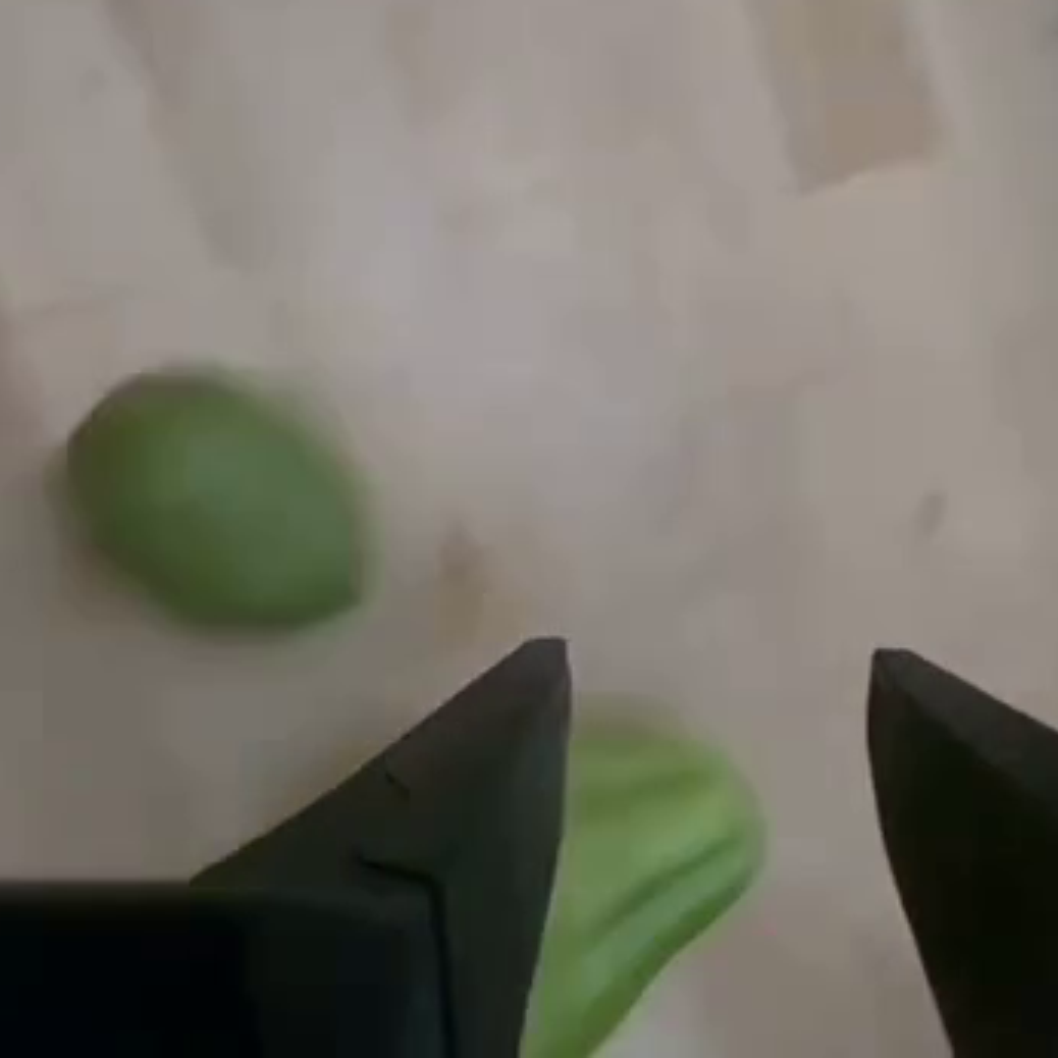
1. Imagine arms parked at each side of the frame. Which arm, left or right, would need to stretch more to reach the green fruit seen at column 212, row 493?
Right
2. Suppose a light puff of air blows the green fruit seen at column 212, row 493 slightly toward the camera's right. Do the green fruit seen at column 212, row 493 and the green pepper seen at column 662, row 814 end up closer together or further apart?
Closer together
